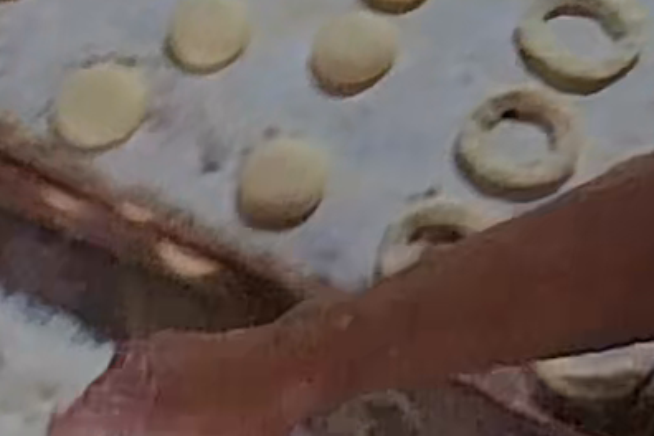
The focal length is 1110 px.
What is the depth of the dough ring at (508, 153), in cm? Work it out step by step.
Edges: (454, 143), (581, 143)
Physical span ≈ 7.0 cm
Apparent span = 581 - 454 = 127 px
Distance from the camera = focal length * physical span / apparent span = 1110 * 7.0 / 127 = 61.2 cm
